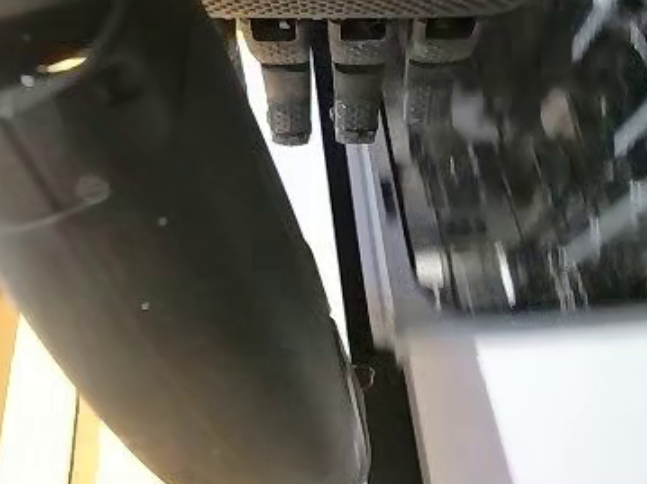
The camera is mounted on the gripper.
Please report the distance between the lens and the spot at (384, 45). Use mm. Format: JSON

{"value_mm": 141}

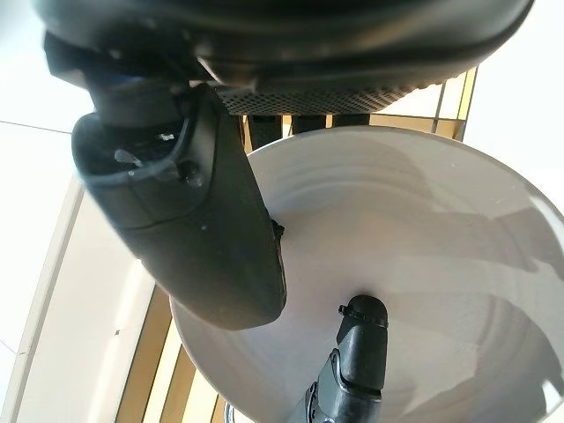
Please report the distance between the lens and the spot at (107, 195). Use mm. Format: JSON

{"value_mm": 53}

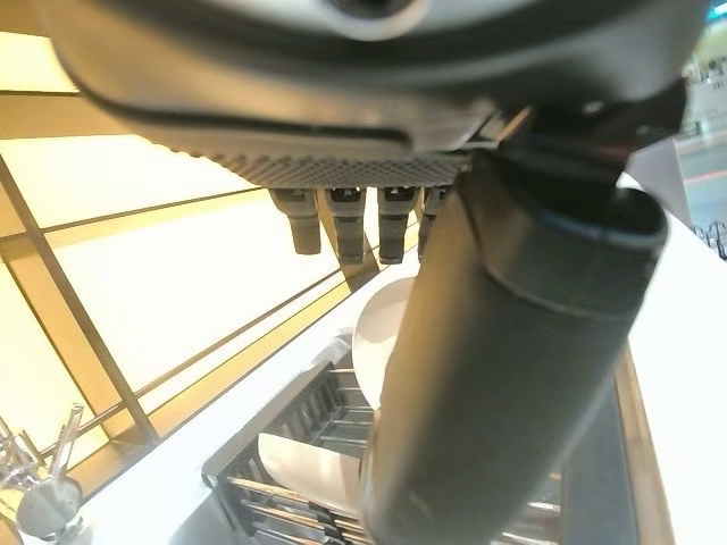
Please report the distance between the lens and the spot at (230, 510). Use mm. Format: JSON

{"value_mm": 370}

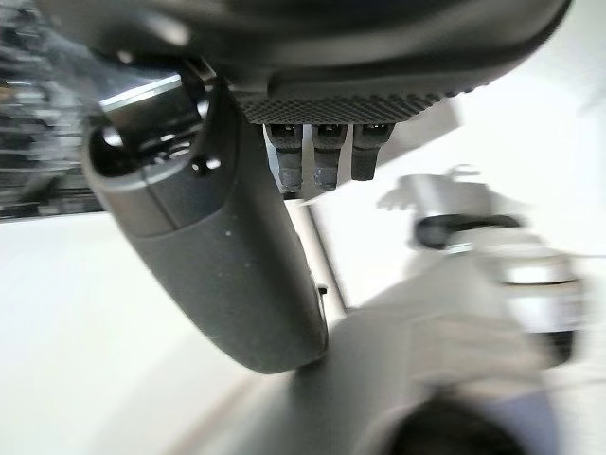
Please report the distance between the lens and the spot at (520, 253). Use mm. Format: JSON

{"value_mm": 216}

